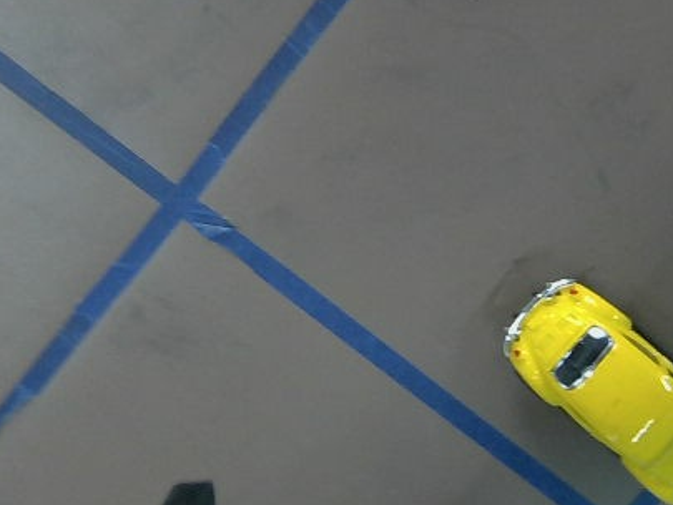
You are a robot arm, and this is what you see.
Query: If I'm looking through this camera, how far away is point (655, 321)?
Result: 31.9 centimetres
Query: Need depth of point (128, 391) from the camera.
Result: 33.3 centimetres
Query: what is distance of point (221, 338) to the camera
Result: 32.7 centimetres
Query: Camera-to-point (514, 291) range?
Result: 31.9 centimetres
Query: What is the distance between the camera and point (258, 198)?
Result: 31.4 centimetres
Query: Point (221, 338) to point (655, 321), how far?
Result: 18.2 centimetres
Query: Based on this photo, what's the distance between point (514, 291) and point (258, 198)?
Result: 11.2 centimetres
Query: need distance point (672, 323) to point (128, 391)
Result: 23.0 centimetres
